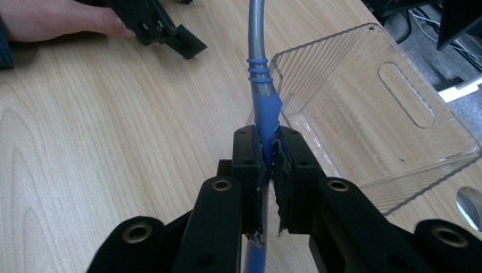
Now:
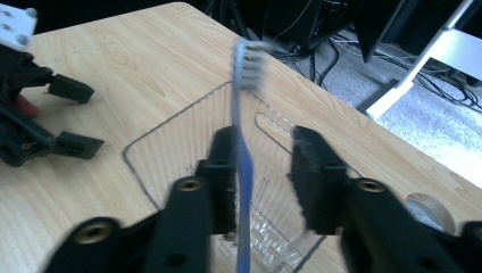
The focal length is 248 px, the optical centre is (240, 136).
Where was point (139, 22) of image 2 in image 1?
out of view
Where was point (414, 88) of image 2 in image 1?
[477, 93]
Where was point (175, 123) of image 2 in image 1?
[314, 48]
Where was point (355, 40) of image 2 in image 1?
[436, 21]
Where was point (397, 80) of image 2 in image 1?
[462, 79]
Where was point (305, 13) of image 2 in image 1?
out of view
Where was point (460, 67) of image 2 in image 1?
out of view
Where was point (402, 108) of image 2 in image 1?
[454, 111]
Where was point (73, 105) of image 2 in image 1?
[176, 2]
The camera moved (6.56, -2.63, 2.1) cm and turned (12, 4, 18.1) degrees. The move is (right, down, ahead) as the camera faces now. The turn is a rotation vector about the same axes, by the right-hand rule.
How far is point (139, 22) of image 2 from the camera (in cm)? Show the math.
In image 1: out of view, so can't triangulate
Estimated depth ≈ 44.0 cm
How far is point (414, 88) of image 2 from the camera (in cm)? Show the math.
In image 1: (477, 93)
Lens distortion: small
With the camera's turn undone = (477, 93) rotated by (-12, -4, -18.1) degrees = (423, 84)
Shift in x = 423 - 414 = 9 px, too small to triangulate
Estimated depth ≈ 146.4 cm
